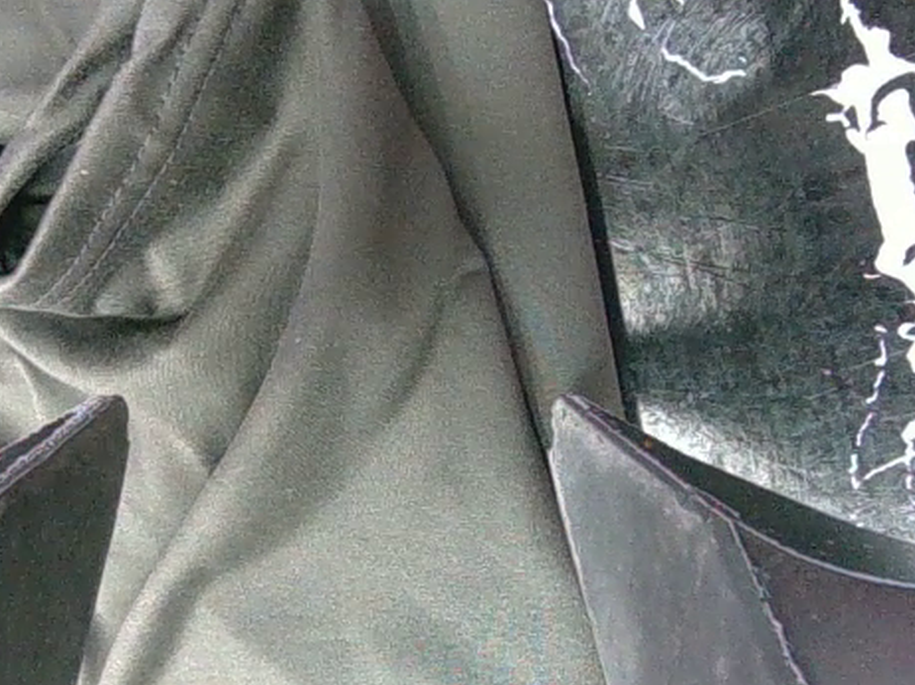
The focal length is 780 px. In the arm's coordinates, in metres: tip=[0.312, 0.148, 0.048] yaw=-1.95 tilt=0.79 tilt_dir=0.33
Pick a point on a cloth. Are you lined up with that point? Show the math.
Cloth: at (90, 68)
Where the gripper would land if lowered straight down: (381, 385)
Gap right in the picture ≈ -0.056 m
Gap up in the picture ≈ 0.065 m
Picture right, in the arm's axes = (cos(yaw), sin(yaw)) = (cos(-1.95), sin(-1.95)) = (-0.370, -0.929)
Picture up, in the arm's axes = (-sin(yaw), cos(yaw)) = (0.929, -0.370)
Move = gap right * picture right + gap up * picture up = -0.056 * (-0.370, -0.929) + 0.065 * (0.929, -0.370) = (0.081, 0.028) m
Target = tip + move = (0.312, 0.148) + (0.081, 0.028) = (0.393, 0.176) m
Distance to move = sqrt(0.081^2 + 0.028^2) = 0.086 m
Lined up (within 0.02 m)? 0.086 >= 0.02, so no
